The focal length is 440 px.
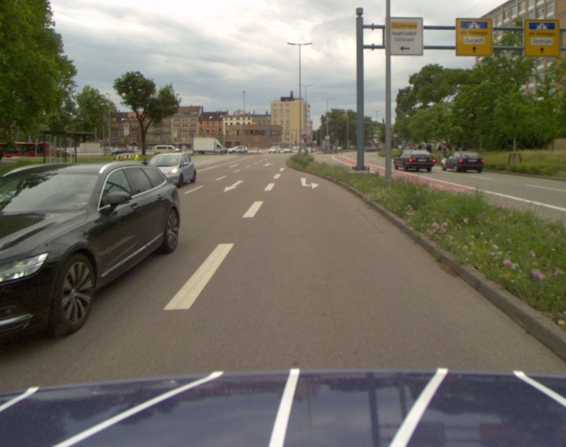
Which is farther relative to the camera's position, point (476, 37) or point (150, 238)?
point (476, 37)

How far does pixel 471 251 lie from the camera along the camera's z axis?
17.7ft

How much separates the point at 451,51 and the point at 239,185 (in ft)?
37.2

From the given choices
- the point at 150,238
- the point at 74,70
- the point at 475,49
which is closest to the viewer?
the point at 150,238

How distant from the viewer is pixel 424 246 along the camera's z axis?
22.0ft

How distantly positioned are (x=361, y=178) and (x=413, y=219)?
10.5 m

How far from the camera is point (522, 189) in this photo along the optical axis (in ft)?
55.8

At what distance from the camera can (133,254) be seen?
5.45 meters

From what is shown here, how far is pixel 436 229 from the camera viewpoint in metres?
7.66

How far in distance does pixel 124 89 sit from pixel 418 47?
145ft

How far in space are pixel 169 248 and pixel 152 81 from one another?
52295mm

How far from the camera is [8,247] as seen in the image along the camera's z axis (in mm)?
3817

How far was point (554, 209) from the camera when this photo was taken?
11.2 metres

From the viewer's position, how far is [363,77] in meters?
18.8

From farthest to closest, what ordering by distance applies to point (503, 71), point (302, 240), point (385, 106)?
point (503, 71), point (385, 106), point (302, 240)

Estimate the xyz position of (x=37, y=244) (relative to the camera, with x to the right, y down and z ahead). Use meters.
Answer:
(-2.12, 0.16, 3.91)

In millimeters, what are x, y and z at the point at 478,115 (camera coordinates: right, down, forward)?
(24042, -13237, 51810)

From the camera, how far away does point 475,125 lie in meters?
51.1

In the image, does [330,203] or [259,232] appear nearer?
[259,232]

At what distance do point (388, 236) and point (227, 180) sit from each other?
15426 millimetres

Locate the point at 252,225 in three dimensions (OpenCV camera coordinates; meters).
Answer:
(-0.67, 0.02, 9.74)

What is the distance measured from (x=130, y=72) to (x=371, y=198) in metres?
49.8

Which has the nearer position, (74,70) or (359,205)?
(359,205)
